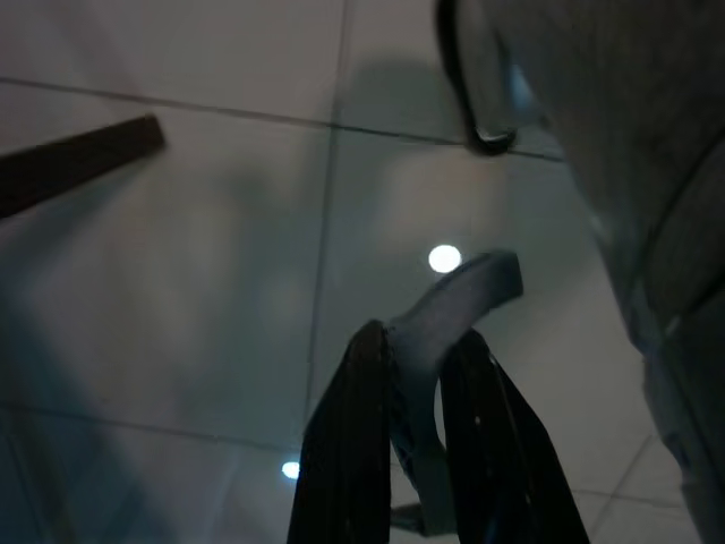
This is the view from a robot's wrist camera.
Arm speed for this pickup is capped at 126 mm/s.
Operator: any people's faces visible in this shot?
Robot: No, none visible.
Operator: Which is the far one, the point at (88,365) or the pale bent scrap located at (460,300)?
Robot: the point at (88,365)
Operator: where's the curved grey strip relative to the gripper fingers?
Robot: It is between the two dark gripper fingers, with its end sticking out past them.
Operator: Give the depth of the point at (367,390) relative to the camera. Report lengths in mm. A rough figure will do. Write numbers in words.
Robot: eighty millimetres
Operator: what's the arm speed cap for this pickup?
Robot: The arm speed is capped at 126 mm/s.
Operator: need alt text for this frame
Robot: Dim wrist-camera view of dark gripper fingers holding a curved grey strip above a glossy tiled floor.
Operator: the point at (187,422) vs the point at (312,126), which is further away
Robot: the point at (187,422)
